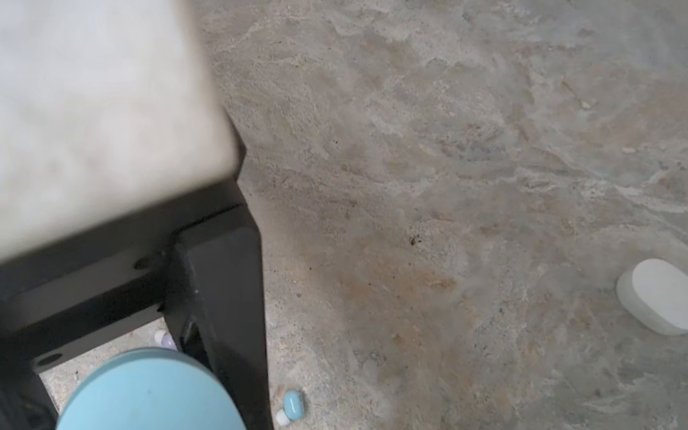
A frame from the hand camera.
Give the depth of the white case at pixel (662, 296) relative to the camera. In meters, please. Leave out the unit.
Answer: 0.397
Report the depth value at the light blue bud at pixel (291, 408). In meters, please. Leave out the unit.
Answer: 0.333
Does the spot at (574, 32) lie farther from the camera than the spot at (372, 264)? Answer yes or no.
Answer: yes
Could you check which is nearer to the camera, the spot at (485, 187) or the spot at (534, 377)?
Answer: spot at (534, 377)
How far back from the lens is the spot at (565, 25) (meters)? Leave out the unit.
Answer: 0.545
Estimate the true distance between the spot at (565, 25) and the light blue bud at pixel (291, 408). In meters, please. Leave out the unit.
Answer: 0.446
